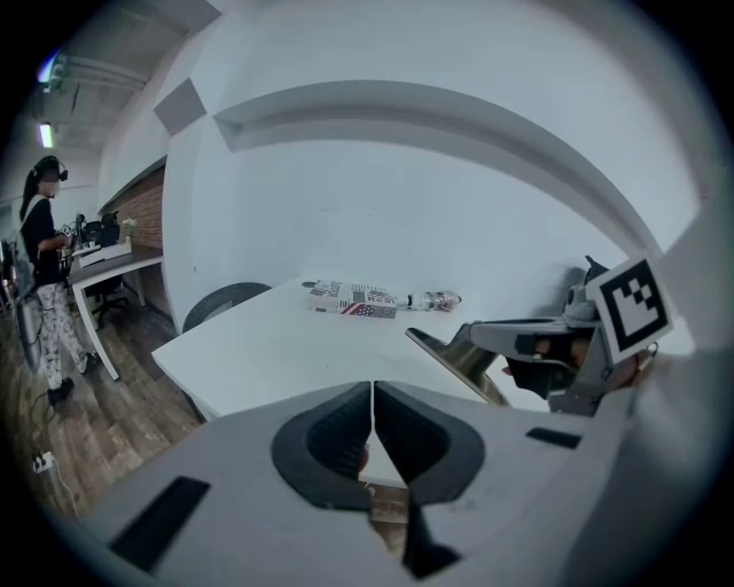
Question: So is the shiny flat strip near (x=455, y=353) further from the camera than 10 cm, would you say?
a) Yes b) No
Answer: a)

Question: So is the surface at (x=377, y=240) further from the camera than 48 cm, would you say?
a) Yes b) No
Answer: a)

Question: So is the surface at (x=473, y=250) further from the camera than 36 cm, would you say?
a) No b) Yes
Answer: b)

Question: So is the surface at (x=404, y=289) further from the camera than 37 cm, would you say?
a) Yes b) No
Answer: a)

Question: So is the surface at (x=413, y=155) further from the camera than 100 cm, would you say?
a) No b) Yes
Answer: a)

